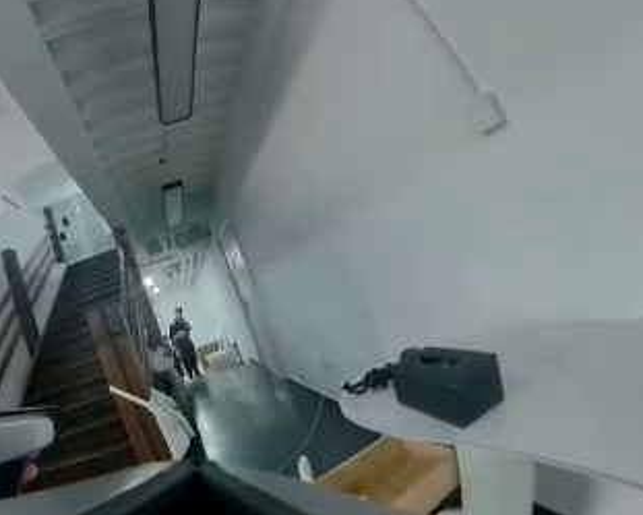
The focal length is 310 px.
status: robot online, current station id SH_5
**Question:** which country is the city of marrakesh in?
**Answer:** morocco

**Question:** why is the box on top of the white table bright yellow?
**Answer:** the box on the white table is actually black, not yellow.

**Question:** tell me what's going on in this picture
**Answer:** it's a tilted view of an indoor space with white walls, a dark staircase on the left and long lights on the ceiling. on the right there's a white table with a black box on it, and a light wooden drawer sits open below. someone in dark clothes is in the background.

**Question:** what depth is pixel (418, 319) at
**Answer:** ~1.42m.

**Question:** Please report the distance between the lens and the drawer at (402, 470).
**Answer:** ~0.78m.

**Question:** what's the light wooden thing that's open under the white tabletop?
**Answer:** an open drawer

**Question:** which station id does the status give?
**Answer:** the station id is SH_5.

